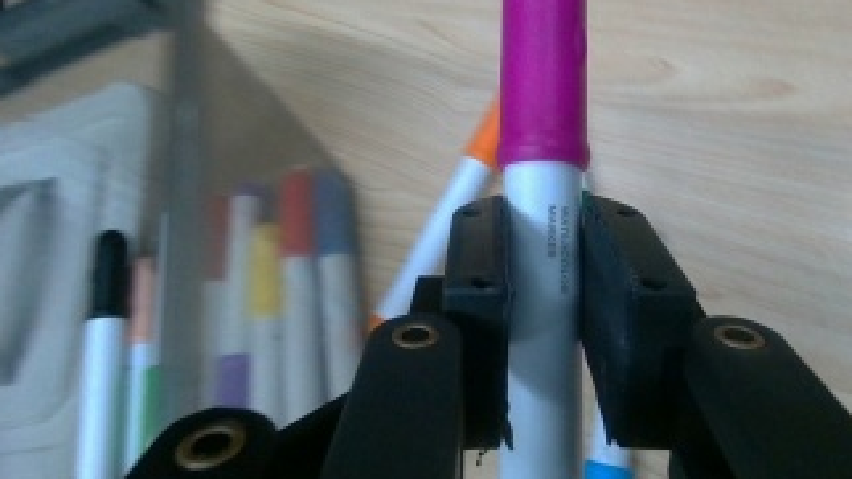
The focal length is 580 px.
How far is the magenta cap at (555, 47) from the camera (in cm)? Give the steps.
Real size ≈ 1.6 cm
Endpoints: (501, 47), (586, 47)
Size in the image = 586 - 501 = 85 px
Distance = focal length · real size / size in the image = 580 · 1.6 / 85 = 10.9 cm
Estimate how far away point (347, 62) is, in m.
0.322
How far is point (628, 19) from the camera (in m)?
0.275
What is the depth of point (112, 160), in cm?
35.0
